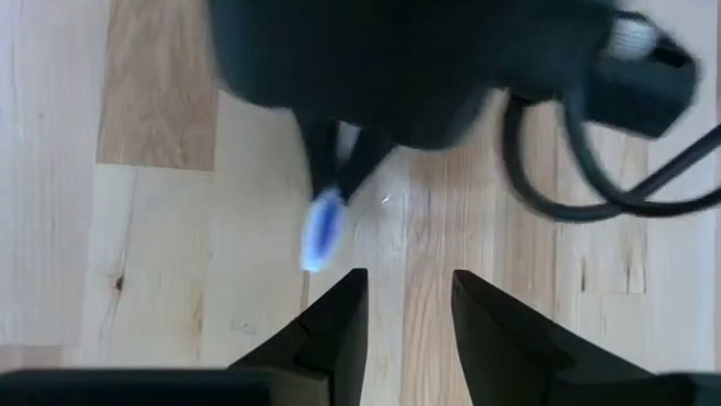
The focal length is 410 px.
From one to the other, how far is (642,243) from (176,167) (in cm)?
23.2

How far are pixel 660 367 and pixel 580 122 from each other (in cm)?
17.4

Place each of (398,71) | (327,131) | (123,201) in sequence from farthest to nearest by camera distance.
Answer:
1. (123,201)
2. (327,131)
3. (398,71)

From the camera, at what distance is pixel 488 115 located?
20.2cm

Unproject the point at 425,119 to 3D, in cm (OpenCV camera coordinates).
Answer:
(1.1, -1.5, 7.2)

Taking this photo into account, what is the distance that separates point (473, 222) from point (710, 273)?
0.141 metres

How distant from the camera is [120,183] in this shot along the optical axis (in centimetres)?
17.3

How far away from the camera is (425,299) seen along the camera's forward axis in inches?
7.48

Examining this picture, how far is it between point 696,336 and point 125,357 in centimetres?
28.0

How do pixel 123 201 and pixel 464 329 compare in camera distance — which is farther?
pixel 123 201

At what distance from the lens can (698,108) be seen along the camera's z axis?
0.223 metres

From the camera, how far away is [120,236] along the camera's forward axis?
17.1 centimetres

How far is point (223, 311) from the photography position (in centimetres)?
17.5

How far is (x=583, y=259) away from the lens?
0.672 feet

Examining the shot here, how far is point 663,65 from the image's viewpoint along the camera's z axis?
0.102 meters

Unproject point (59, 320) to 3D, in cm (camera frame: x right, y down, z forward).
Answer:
(-12.0, 4.7, 16.5)

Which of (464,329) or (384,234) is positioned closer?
(464,329)

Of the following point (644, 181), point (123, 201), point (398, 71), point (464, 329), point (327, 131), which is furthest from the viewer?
point (644, 181)

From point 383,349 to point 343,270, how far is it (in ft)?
0.132

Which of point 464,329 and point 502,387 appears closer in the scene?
point 502,387

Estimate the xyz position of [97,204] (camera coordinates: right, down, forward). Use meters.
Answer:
(-0.108, 0.001, 0.171)

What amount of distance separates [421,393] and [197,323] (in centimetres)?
10.4

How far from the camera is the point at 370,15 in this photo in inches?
2.25
